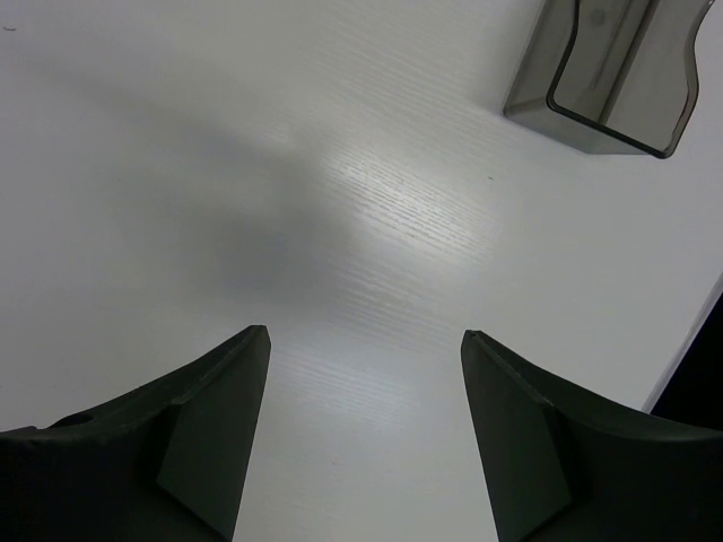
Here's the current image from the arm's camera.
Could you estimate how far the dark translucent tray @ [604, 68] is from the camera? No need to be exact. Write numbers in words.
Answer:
Twenty-eight centimetres.
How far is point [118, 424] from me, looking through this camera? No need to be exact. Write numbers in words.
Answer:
Seven centimetres.
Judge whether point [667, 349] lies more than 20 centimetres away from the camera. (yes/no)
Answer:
Yes.
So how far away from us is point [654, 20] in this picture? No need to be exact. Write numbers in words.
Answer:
Twenty-eight centimetres.
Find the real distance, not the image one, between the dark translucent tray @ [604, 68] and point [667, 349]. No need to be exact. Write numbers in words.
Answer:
Twenty-two centimetres.
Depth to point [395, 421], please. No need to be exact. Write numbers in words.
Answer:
Thirty-two centimetres.
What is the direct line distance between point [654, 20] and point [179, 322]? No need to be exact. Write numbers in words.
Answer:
Thirty-six centimetres.
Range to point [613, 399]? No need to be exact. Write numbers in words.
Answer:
Thirty-five centimetres.
